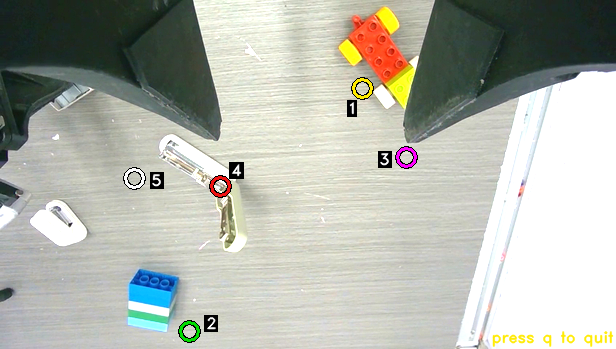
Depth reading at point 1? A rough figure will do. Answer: I'd say 37 centimeters.
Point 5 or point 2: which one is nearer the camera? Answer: The closer one is point 5.
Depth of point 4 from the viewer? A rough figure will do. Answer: About 39 centimeters.
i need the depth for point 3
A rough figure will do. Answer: It's 41 centimeters away.
